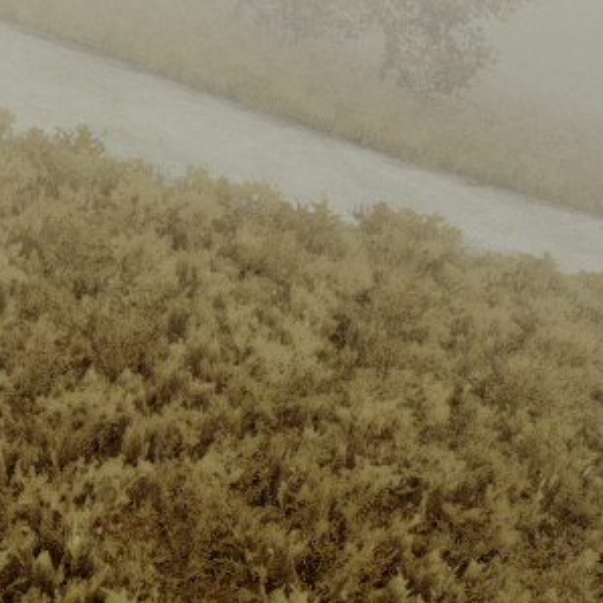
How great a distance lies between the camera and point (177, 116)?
13.3 m

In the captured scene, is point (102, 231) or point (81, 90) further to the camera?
point (81, 90)

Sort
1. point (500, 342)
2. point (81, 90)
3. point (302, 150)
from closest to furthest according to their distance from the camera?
point (500, 342), point (81, 90), point (302, 150)

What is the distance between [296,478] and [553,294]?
6.18m

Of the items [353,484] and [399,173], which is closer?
[353,484]

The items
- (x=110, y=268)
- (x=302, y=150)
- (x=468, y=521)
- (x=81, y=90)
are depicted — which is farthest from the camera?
(x=302, y=150)

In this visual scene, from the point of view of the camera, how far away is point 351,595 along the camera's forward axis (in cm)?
415

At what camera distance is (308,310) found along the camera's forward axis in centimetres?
610

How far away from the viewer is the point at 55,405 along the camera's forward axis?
3.85 meters

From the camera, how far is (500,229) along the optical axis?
45.0 feet

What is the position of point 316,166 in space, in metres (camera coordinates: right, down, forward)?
(0.27, -2.76, 13.32)

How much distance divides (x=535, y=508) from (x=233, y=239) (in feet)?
14.1

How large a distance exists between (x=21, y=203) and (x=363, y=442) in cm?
427

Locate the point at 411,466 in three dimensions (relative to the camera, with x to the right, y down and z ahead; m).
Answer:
(0.83, 1.27, 5.13)

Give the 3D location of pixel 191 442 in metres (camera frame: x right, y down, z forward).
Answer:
(-0.77, 0.96, 4.39)

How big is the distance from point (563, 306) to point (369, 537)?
5.83 meters

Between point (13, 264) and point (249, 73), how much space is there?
1226cm

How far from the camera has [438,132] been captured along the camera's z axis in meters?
19.6

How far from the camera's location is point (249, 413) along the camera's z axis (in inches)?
197

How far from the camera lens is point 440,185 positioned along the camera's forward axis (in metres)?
15.4

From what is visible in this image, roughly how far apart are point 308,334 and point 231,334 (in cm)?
70

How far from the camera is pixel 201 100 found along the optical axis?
1492cm

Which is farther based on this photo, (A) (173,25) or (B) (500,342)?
(A) (173,25)
